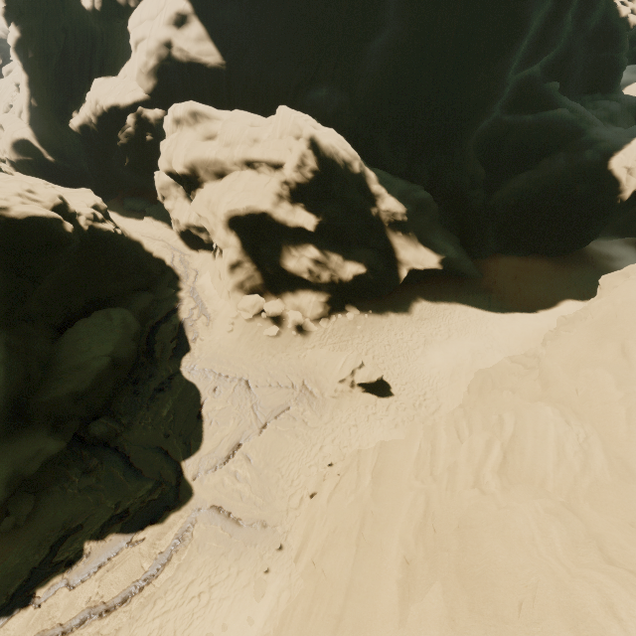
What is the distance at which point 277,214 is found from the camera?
21.9m

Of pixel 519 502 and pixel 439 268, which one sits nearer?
pixel 519 502

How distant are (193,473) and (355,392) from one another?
9.15 m

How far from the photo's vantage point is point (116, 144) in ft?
106

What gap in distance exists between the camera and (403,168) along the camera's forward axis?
30.7 meters

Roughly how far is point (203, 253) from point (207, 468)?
1992cm

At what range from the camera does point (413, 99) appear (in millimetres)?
28766

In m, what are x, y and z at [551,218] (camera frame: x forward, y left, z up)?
(28.81, -21.11, 9.05)

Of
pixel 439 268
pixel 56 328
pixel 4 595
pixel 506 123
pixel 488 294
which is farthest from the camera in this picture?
pixel 506 123

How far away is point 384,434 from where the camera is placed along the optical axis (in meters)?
16.4

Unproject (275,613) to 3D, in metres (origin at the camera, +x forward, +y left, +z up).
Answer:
(10.45, 1.39, -9.72)

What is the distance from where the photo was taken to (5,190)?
41.0 ft

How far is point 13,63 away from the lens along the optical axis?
46.0 meters

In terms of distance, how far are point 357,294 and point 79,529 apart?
20.4m

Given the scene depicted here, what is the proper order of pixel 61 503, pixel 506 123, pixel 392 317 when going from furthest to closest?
pixel 506 123
pixel 392 317
pixel 61 503

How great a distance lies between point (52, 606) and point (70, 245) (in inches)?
547

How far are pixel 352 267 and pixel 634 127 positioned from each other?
3034cm

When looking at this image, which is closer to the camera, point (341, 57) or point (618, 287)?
point (618, 287)

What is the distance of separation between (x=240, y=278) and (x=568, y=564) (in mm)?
20004

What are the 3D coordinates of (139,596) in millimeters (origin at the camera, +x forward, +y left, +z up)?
(10859, 6091, -9519)

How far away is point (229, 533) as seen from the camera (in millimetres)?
12531

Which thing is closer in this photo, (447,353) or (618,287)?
(618,287)

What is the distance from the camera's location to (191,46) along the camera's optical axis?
89.5 feet
